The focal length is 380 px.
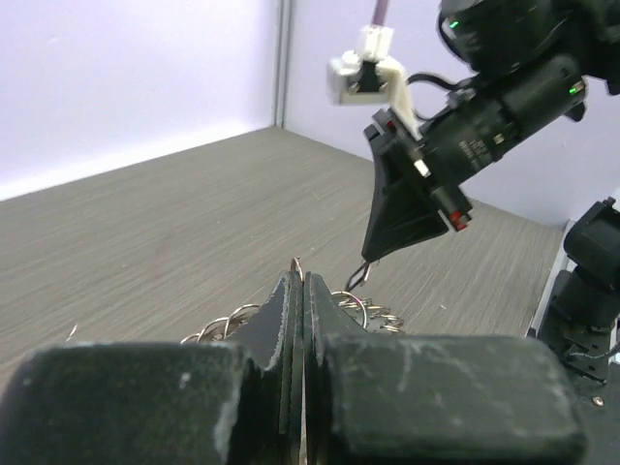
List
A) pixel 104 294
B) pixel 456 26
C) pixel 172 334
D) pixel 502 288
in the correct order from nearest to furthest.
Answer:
pixel 456 26 → pixel 172 334 → pixel 104 294 → pixel 502 288

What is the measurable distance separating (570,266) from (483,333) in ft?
0.806

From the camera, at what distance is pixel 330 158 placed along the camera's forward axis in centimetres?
84.7

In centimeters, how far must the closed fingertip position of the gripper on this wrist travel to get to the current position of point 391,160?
16.0

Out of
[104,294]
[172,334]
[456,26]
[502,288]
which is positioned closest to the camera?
[456,26]

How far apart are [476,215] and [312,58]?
525 mm

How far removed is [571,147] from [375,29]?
58.6cm

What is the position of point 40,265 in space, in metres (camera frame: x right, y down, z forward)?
(-0.327, 0.038, 0.454)

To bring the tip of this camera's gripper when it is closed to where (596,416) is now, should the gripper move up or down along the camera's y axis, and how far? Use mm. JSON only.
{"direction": "down", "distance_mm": 156}

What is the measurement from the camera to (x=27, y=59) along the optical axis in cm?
54.9

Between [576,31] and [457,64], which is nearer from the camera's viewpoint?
[576,31]

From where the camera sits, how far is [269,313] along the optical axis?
101 millimetres

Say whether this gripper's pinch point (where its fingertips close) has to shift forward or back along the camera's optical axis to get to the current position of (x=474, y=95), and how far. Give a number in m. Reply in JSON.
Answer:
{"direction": "forward", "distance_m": 0.122}

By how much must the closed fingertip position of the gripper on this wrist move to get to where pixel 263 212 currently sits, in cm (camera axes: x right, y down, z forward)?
(-7.3, -5.4, 47.0)

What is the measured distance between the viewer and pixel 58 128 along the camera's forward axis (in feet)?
2.027

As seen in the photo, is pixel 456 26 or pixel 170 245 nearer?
pixel 456 26

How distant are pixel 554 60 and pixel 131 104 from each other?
680 mm

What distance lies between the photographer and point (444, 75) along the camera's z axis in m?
0.729

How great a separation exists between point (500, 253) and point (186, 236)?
479 millimetres

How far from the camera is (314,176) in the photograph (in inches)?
29.84

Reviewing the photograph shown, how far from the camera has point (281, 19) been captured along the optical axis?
2.936ft

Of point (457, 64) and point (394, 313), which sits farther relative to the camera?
point (457, 64)

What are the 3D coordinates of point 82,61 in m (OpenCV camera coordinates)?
(-0.368, -0.279, 0.607)

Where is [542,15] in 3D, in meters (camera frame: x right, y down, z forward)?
(0.136, -0.128, 0.221)

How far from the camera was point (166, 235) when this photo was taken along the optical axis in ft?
1.754

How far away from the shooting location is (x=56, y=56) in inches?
22.67

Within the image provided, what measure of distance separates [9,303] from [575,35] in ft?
1.826
